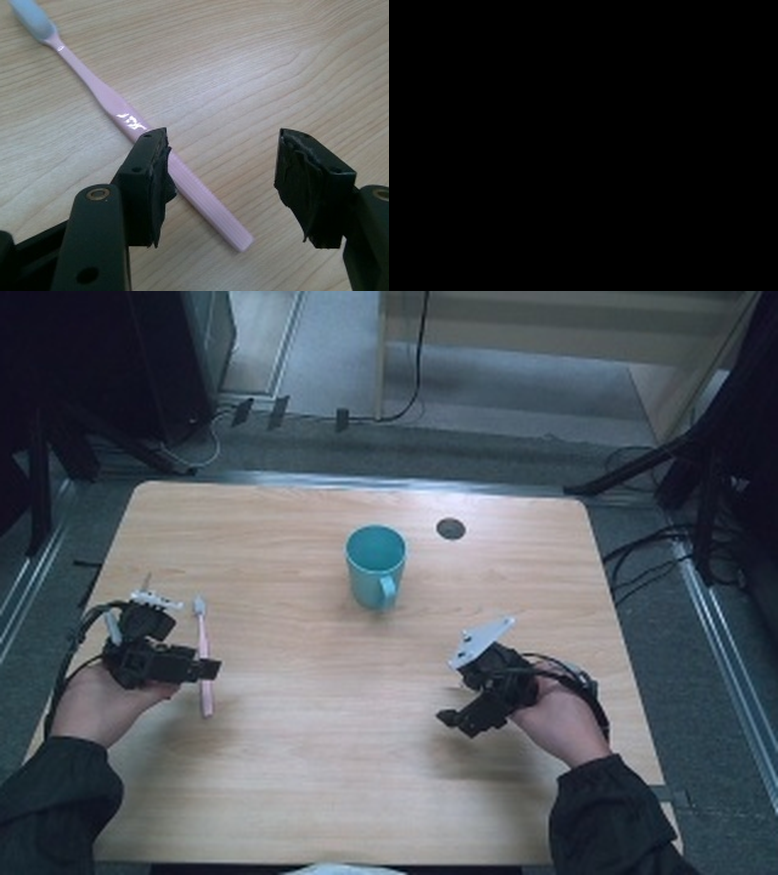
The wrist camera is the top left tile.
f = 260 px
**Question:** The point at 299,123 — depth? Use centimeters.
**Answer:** 17.1

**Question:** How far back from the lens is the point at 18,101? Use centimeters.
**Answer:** 13.8

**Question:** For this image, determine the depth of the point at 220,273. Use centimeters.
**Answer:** 14.3

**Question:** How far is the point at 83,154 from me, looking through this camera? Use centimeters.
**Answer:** 14.0

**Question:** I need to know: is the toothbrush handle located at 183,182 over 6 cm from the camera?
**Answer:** Yes

